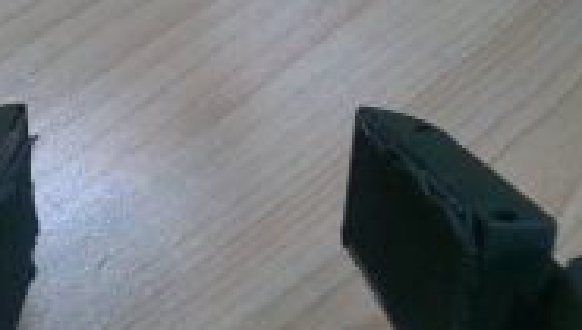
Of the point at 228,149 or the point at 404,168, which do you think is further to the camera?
the point at 228,149

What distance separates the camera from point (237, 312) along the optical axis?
0.13 metres

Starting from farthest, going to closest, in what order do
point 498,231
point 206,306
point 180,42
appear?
point 180,42 > point 206,306 > point 498,231

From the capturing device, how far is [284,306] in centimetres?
13.7

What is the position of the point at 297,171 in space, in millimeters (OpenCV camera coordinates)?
(1, 1, 151)

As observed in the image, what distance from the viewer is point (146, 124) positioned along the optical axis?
5.59 inches

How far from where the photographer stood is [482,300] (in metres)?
0.08

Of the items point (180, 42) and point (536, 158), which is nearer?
point (180, 42)

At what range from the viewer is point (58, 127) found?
0.439 feet

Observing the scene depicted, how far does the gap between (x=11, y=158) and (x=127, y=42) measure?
0.222 feet

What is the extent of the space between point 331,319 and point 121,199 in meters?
0.05

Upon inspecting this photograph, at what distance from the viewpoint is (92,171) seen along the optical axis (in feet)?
0.43

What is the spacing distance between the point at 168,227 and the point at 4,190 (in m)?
0.06

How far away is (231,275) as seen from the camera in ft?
0.44

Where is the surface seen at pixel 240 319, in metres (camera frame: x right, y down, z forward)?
(-0.010, 0.030, 0.132)

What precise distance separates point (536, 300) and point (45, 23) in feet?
0.36

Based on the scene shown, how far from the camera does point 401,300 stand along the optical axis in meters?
0.10

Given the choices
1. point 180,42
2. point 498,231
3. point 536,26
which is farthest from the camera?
point 536,26

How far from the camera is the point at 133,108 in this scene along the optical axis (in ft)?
0.47

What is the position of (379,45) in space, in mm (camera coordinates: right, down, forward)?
(21, -29, 177)

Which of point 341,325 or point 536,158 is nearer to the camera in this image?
point 341,325
